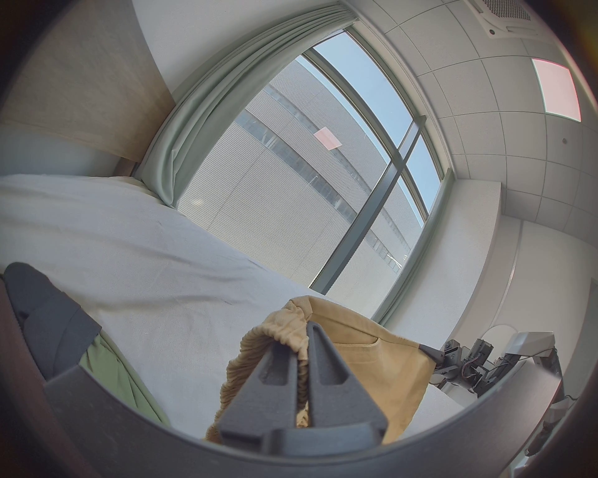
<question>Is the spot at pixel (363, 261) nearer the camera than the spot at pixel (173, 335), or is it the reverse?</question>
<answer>Comparing the spot at pixel (363, 261) with the spot at pixel (173, 335), the nearer to the camera is the spot at pixel (173, 335).</answer>
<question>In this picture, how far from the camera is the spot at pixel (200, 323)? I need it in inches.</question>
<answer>The spot at pixel (200, 323) is at a depth of 10.4 in.</answer>
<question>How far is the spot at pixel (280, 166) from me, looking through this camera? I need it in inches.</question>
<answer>The spot at pixel (280, 166) is at a depth of 42.0 in.</answer>
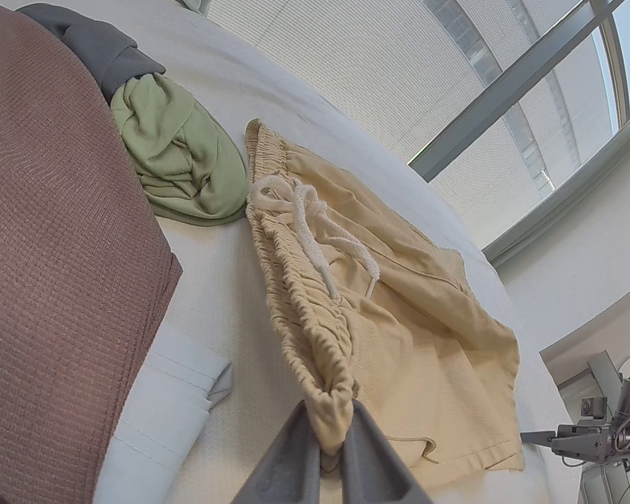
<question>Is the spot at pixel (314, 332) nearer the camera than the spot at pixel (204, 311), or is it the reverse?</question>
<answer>Comparing the spot at pixel (314, 332) with the spot at pixel (204, 311), the nearer to the camera is the spot at pixel (314, 332).</answer>
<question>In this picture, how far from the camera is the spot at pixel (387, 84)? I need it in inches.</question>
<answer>The spot at pixel (387, 84) is at a depth of 42.4 in.</answer>
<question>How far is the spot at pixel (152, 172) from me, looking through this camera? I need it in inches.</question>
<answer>The spot at pixel (152, 172) is at a depth of 5.5 in.</answer>
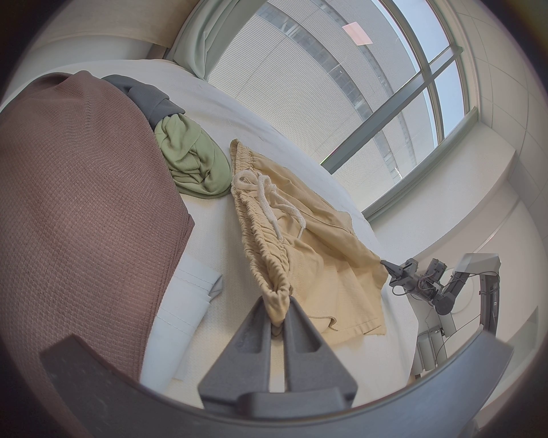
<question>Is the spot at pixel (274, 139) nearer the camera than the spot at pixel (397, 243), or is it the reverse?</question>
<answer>Comparing the spot at pixel (274, 139) with the spot at pixel (397, 243), the nearer to the camera is the spot at pixel (274, 139).</answer>
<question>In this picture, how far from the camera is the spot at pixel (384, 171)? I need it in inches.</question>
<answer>The spot at pixel (384, 171) is at a depth of 56.0 in.</answer>
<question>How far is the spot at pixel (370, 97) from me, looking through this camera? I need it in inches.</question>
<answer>The spot at pixel (370, 97) is at a depth of 35.8 in.</answer>
